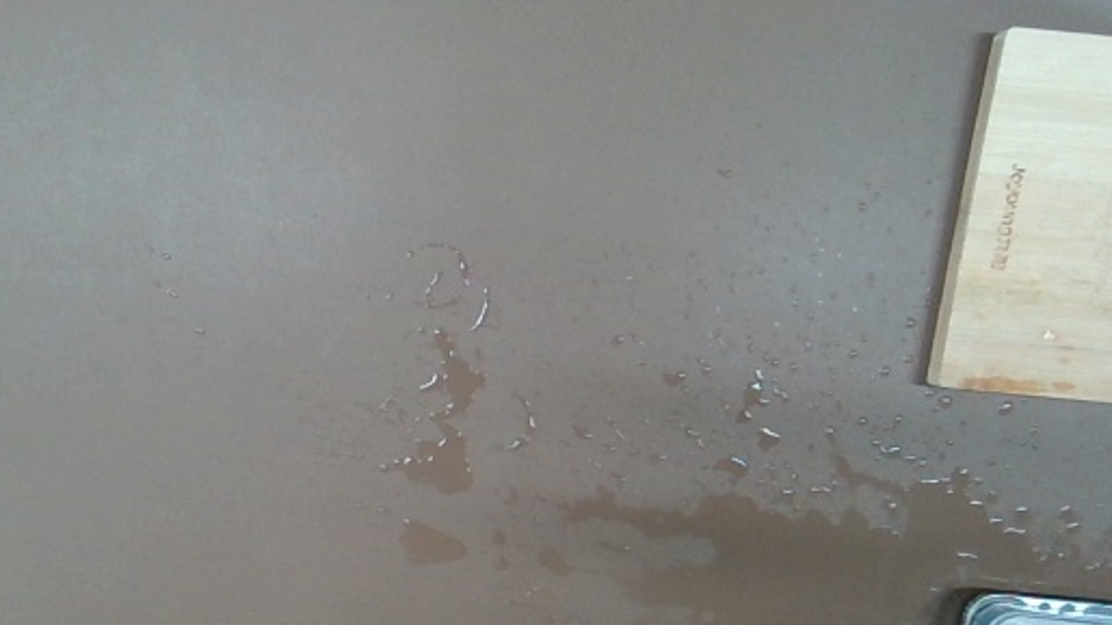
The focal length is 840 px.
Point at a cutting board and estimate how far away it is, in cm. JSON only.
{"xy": [1033, 308], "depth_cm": 57.6}
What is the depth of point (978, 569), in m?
0.625
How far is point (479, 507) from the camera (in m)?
0.618
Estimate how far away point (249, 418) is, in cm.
60.7
